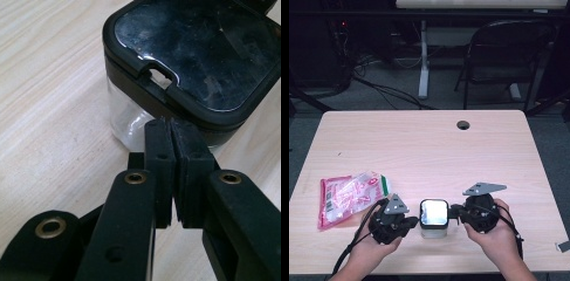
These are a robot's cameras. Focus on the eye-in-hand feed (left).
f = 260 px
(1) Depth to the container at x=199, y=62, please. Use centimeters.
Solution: Estimated at 10.5 centimeters.
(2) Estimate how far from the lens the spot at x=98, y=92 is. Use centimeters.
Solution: About 20.2 centimeters from the camera.
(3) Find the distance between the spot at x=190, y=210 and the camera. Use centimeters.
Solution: I'd say 7.8 centimeters.
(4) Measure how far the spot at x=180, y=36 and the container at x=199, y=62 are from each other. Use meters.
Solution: Estimated: 0.015 meters.
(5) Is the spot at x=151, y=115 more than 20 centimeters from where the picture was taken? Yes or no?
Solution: No.
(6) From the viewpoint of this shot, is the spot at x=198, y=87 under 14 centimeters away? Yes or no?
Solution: Yes.
